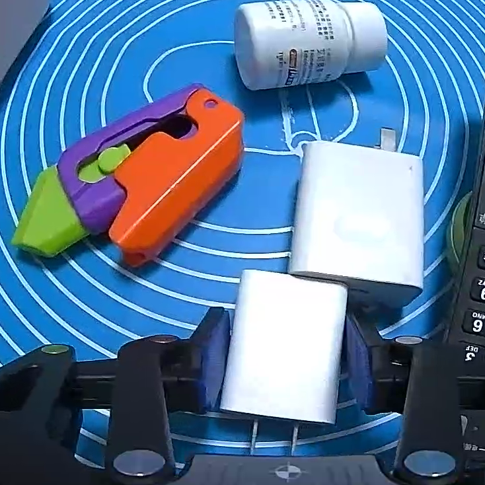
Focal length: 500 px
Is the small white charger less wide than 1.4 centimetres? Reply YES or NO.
NO

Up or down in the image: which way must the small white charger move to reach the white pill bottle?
up

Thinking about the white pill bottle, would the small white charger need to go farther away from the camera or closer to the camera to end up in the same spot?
farther

